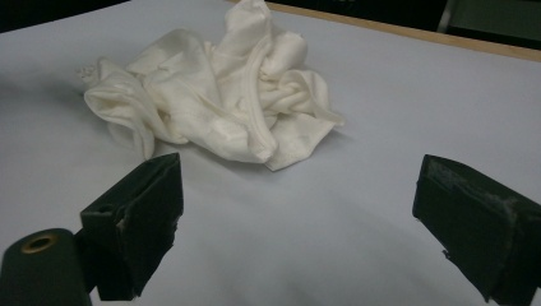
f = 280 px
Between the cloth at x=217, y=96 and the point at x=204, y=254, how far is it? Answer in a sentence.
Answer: The distance is about 108mm.
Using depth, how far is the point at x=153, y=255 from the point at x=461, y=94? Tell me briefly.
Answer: ~290mm
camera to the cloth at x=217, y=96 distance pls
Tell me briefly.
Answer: Roughly 201mm.
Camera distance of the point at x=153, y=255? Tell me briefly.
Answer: Somewhere near 73mm.
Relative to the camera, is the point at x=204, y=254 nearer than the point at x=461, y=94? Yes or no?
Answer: yes
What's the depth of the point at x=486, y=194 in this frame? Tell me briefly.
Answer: About 63mm.
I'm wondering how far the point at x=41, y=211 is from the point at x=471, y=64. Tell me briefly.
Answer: About 412mm apart.
